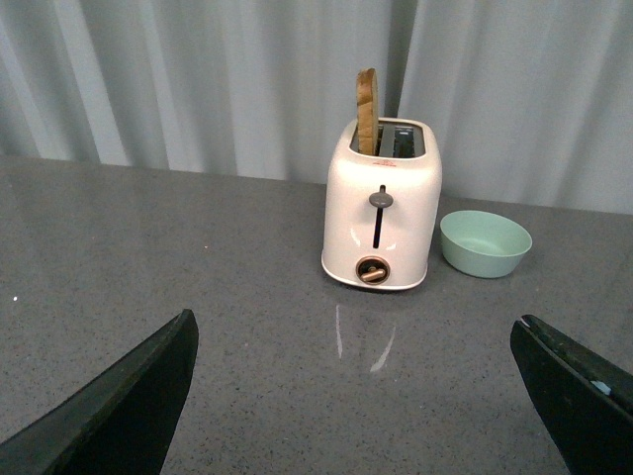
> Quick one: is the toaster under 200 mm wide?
yes
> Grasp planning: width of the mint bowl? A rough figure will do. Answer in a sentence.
The physical width of the mint bowl comes out to 112 mm.
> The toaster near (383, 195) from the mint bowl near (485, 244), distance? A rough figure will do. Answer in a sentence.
A string stretched from the toaster near (383, 195) to the mint bowl near (485, 244) would measure 278 mm.
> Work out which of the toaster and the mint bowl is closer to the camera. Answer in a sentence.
In this photo, of the toaster and the mint bowl, the one closer to the camera is the toaster.
